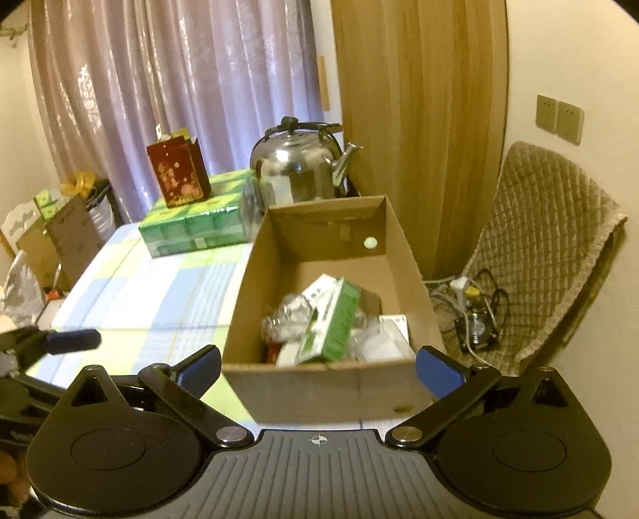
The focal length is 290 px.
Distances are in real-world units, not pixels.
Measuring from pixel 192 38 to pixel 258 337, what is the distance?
5.181 ft

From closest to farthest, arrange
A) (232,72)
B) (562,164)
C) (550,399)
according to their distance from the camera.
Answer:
(550,399) → (562,164) → (232,72)

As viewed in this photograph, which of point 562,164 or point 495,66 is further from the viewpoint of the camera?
point 495,66

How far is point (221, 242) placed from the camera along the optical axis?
0.663 m

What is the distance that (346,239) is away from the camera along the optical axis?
554 millimetres

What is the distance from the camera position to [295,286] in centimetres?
54.2

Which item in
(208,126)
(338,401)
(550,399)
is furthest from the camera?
(208,126)

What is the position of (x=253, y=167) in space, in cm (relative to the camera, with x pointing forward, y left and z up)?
(67.1, 15.4, 25.6)

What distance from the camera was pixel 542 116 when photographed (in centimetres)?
52.3

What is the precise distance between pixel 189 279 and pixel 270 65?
1252mm

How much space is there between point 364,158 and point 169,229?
538mm

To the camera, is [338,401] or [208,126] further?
[208,126]

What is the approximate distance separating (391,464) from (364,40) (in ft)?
2.639

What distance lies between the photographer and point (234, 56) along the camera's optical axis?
1192 mm

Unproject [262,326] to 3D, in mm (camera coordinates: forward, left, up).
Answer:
(400, 76, -71)

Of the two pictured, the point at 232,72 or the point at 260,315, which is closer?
the point at 260,315

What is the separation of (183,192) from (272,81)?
1039mm

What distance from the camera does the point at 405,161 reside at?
0.776 m

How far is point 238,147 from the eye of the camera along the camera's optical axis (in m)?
1.531

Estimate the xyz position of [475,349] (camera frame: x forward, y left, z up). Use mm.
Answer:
(733, -442, -209)

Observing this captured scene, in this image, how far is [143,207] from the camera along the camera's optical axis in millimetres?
1615

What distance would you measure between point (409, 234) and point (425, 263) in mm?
146

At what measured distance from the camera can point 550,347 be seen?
62.0 centimetres
